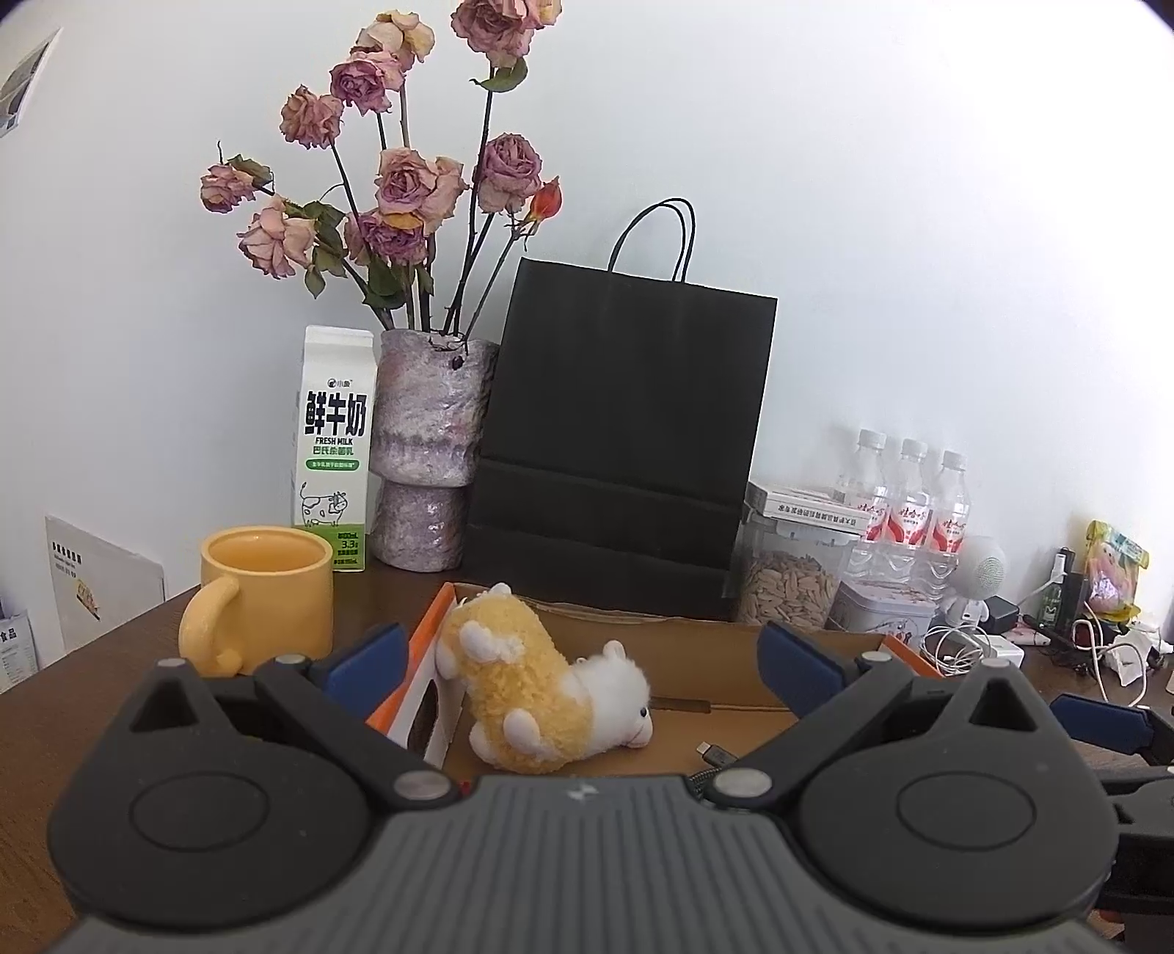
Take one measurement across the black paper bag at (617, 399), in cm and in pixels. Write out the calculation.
Real size ≈ 24.8 cm
Edges: (495, 380), (756, 422)
Apparent size = √((756 - 495)² + (422 - 380)²) = 264 px
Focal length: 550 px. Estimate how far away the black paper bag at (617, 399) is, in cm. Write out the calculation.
Distance from the camera = focal length · real size / apparent size = 550 · 24.8 / 264 = 51.7 cm
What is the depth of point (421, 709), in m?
0.242
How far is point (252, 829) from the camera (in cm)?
4.3
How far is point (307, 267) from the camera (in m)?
0.432
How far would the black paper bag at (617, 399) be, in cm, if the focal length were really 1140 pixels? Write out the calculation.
Distance from the camera = focal length · real size / apparent size = 1140 · 24.8 / 264 = 107.1 cm
